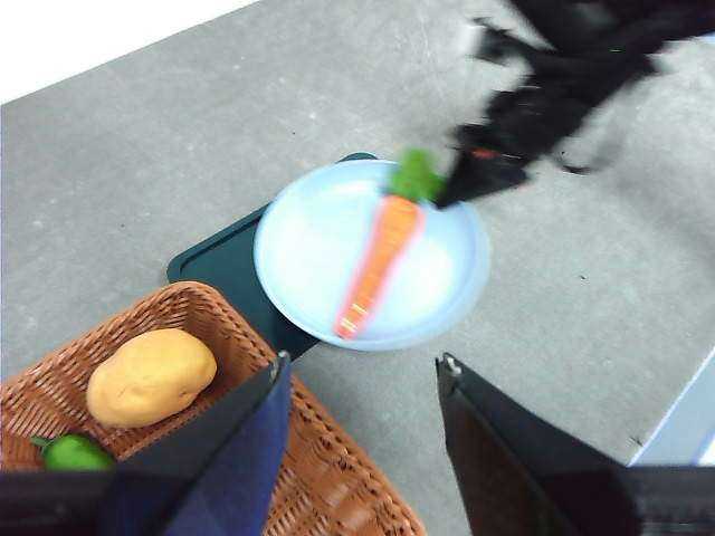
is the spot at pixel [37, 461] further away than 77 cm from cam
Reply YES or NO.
NO
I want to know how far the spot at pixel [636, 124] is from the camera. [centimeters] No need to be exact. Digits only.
66
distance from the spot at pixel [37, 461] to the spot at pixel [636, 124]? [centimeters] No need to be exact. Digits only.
73
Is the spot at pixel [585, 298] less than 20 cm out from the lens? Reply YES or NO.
NO
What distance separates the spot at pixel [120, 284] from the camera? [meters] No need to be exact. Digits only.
0.49
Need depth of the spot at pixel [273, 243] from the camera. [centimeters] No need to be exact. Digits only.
46
